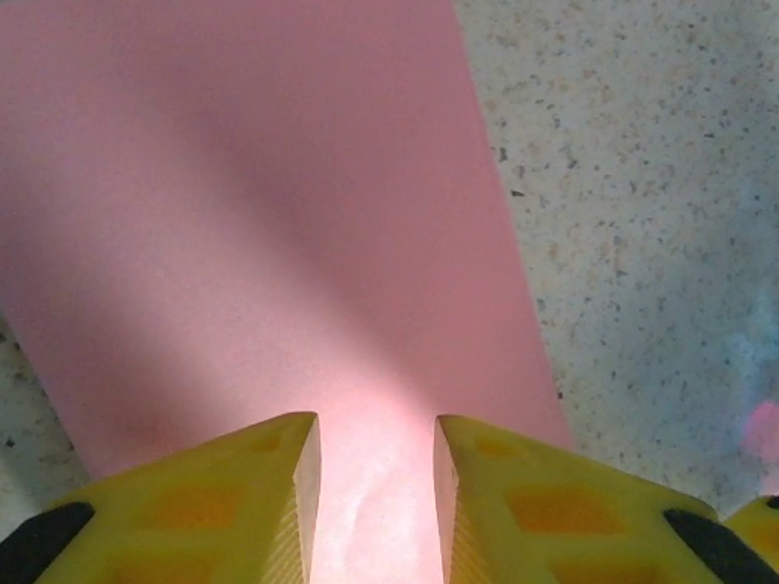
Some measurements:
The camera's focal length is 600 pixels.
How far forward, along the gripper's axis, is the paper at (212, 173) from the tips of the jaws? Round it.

About 3 centimetres.

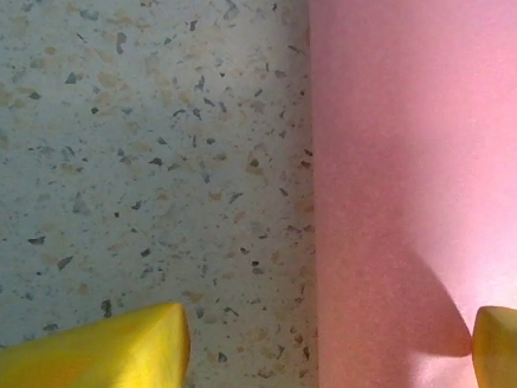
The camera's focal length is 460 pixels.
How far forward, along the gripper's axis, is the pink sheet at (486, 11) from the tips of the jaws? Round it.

About 4 centimetres.

